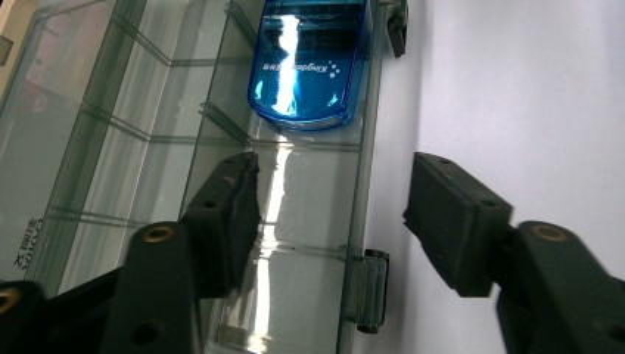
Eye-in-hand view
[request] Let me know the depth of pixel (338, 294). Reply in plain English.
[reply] It's 5.3 in away.
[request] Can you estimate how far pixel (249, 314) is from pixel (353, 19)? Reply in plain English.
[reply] I'd say 5.4 in.
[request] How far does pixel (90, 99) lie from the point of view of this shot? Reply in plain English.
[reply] Maybe 5.8 in.
